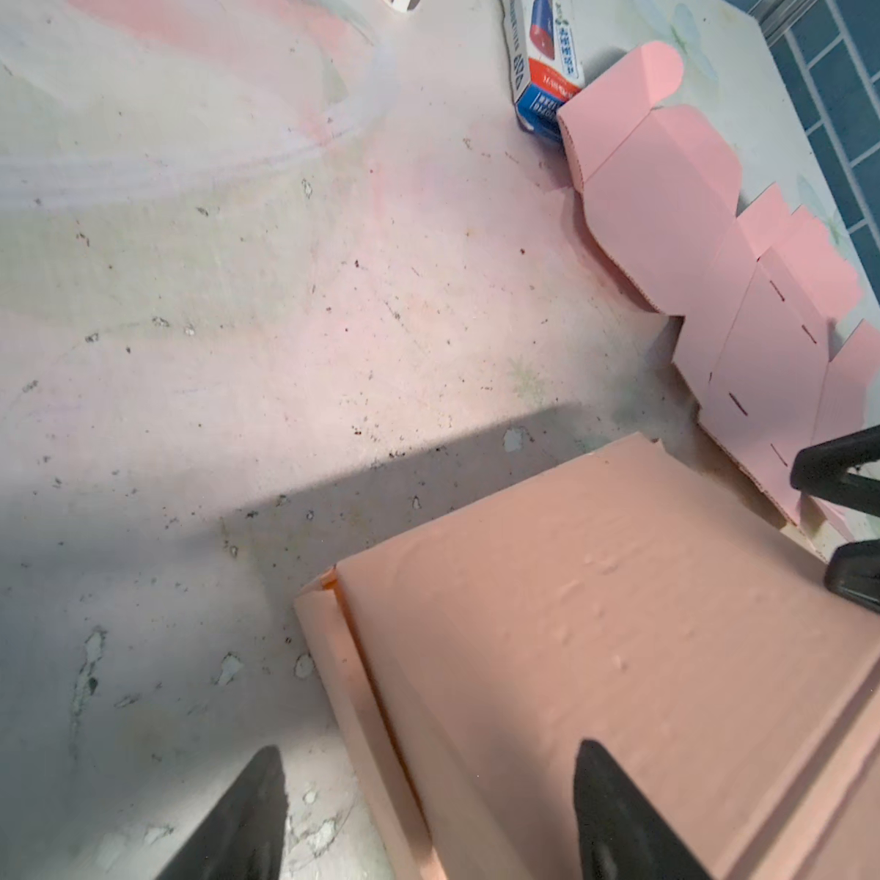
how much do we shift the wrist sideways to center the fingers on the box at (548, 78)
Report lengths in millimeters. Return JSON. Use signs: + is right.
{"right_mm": 79}
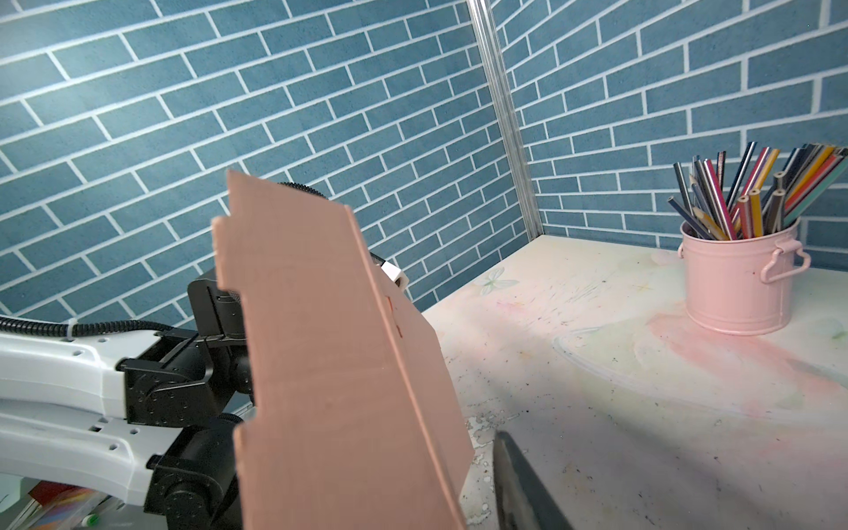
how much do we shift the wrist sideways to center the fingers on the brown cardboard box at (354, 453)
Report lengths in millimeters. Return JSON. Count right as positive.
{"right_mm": -17}
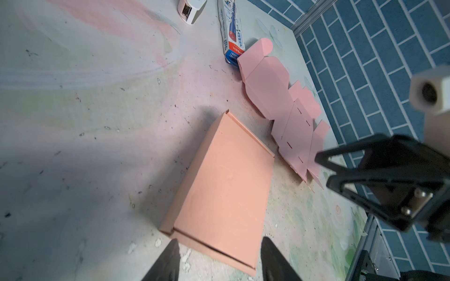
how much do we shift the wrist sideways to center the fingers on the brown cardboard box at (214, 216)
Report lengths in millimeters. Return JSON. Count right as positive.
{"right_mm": -3}
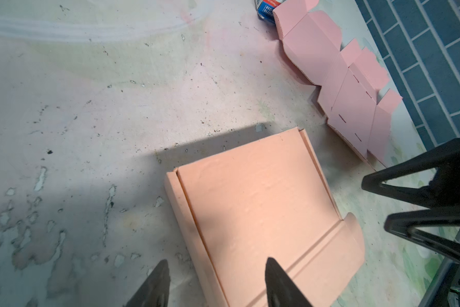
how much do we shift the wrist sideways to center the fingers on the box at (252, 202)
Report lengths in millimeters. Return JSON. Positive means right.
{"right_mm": 32}
